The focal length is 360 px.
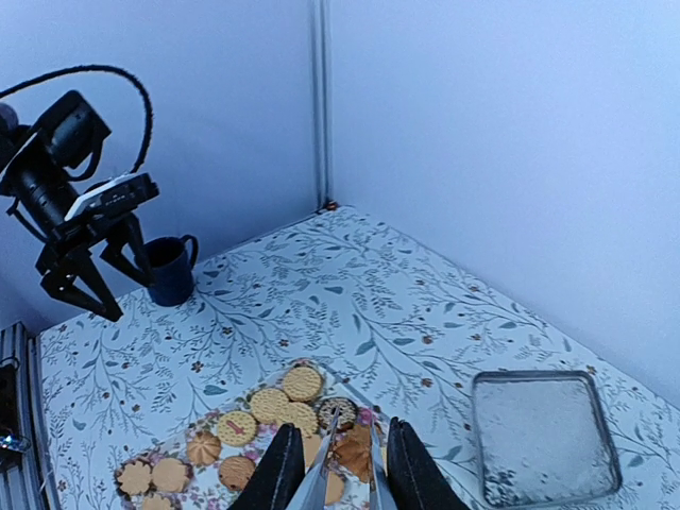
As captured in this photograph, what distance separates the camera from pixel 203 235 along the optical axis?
0.705 meters

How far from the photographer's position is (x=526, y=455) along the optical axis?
13.03 inches

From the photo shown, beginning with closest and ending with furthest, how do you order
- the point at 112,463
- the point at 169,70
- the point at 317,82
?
the point at 112,463 < the point at 169,70 < the point at 317,82

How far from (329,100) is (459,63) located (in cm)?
33.2

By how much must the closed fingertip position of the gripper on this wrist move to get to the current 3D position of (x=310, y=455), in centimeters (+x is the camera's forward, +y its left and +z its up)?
(24.5, 3.3, -15.9)

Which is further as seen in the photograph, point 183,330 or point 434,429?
point 183,330

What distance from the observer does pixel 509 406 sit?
0.388 metres

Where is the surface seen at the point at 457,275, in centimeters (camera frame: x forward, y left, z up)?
(60.8, -20.2, -3.9)

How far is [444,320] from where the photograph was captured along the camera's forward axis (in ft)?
1.712

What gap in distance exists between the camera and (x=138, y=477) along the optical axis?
297mm

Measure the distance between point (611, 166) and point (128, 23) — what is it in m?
0.728

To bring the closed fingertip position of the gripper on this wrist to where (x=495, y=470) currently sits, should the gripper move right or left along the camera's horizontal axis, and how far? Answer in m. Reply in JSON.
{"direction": "right", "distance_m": 0.167}

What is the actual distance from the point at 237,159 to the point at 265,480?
68.6cm

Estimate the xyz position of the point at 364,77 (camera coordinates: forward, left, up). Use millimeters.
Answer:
(632, -45, 334)

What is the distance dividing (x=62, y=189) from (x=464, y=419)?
51.0 cm

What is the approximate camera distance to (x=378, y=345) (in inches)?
19.17

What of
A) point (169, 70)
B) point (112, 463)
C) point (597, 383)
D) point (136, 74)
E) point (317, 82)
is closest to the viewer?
point (112, 463)

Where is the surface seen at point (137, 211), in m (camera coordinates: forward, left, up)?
(0.589, 0.372, 0.075)

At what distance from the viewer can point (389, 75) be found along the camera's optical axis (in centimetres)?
58.7

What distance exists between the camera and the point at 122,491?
0.924ft

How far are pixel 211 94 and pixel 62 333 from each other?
1.646ft

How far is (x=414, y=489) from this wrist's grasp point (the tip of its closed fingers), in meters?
0.032

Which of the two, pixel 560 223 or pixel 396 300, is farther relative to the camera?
pixel 396 300

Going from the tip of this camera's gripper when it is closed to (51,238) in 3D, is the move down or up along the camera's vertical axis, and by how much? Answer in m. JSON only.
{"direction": "up", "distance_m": 0.065}

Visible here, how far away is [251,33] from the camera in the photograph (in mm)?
572

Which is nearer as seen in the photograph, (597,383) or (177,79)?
(597,383)

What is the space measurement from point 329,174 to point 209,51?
1.308ft
